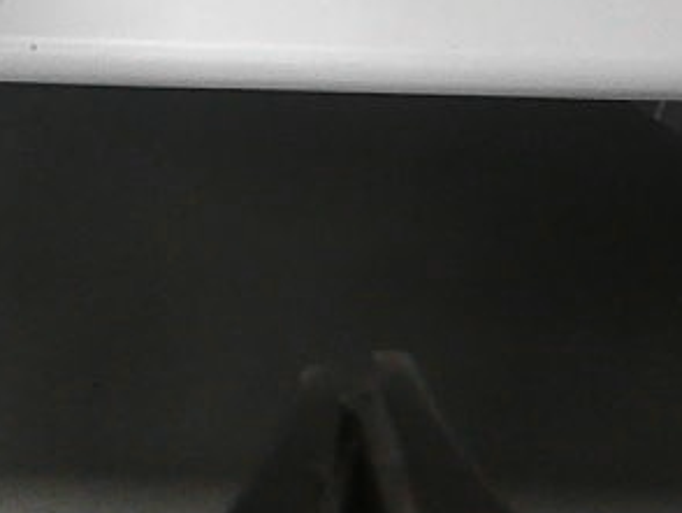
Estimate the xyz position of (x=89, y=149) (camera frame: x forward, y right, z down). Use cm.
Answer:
(120.1, -26.6, -11.3)

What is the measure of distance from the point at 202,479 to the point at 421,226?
32.8cm

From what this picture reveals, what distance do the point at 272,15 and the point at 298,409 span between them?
312 millimetres

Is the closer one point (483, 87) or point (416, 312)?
point (483, 87)

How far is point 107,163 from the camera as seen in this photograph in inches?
47.15

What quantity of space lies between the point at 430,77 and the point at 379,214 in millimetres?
787

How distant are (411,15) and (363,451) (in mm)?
321

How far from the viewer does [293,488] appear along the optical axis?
0.290ft

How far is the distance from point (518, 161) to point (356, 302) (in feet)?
0.754

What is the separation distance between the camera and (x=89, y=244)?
1.173 metres

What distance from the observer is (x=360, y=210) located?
118.3 cm

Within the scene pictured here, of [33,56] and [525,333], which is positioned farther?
[525,333]

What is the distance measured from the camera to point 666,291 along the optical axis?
1162 millimetres

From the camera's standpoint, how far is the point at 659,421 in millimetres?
1123

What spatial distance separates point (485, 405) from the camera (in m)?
1.128

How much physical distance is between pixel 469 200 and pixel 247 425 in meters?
0.320

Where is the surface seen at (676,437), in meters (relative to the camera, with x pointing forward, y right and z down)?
(1.118, 0.320, 0.171)

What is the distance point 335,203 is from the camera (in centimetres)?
118.6

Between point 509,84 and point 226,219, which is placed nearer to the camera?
point 509,84

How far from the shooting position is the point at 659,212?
3.886 ft

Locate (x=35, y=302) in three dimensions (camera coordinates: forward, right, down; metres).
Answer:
(1.156, -0.305, 0.045)
